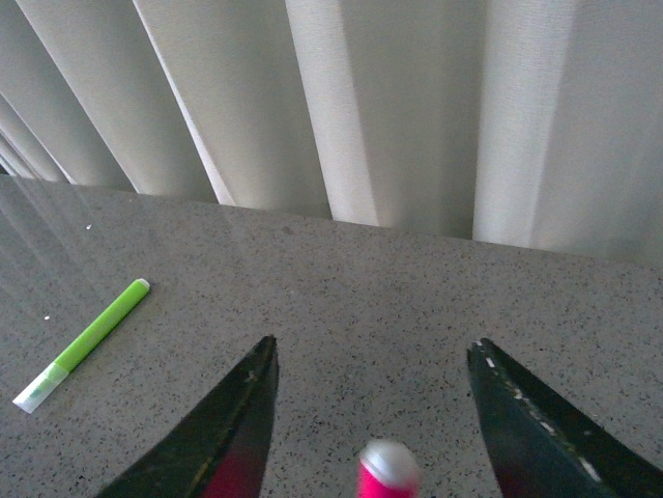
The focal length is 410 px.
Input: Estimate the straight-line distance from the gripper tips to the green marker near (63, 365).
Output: Around 12.7 in
